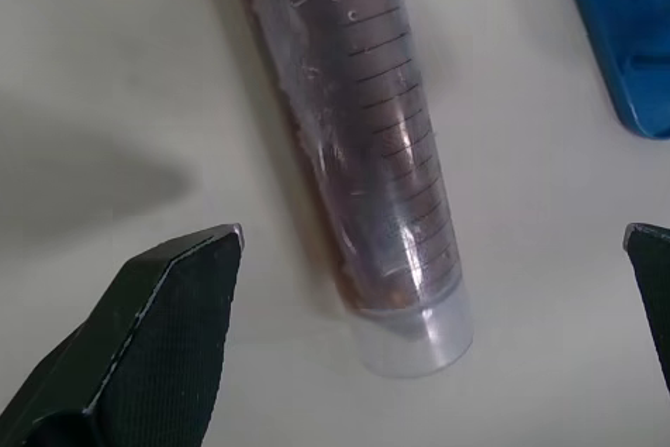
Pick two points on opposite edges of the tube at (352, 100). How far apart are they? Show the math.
Actual size ≈ 2.7 cm
Edges: (288, 122), (421, 78)
Apparent size = sqrt((421 - 288)^2 + (122 - 78)^2) = 140 px
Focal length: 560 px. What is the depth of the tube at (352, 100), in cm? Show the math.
Distance from the camera = focal length * actual size / apparent size = 560 * 2.7 / 140 = 10.8 cm
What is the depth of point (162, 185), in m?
0.106
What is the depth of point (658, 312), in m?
0.091
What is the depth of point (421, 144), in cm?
11.1
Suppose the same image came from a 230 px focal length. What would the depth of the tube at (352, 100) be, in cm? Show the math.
Distance from the camera = focal length * actual size / apparent size = 230 * 2.7 / 140 = 4.4 cm
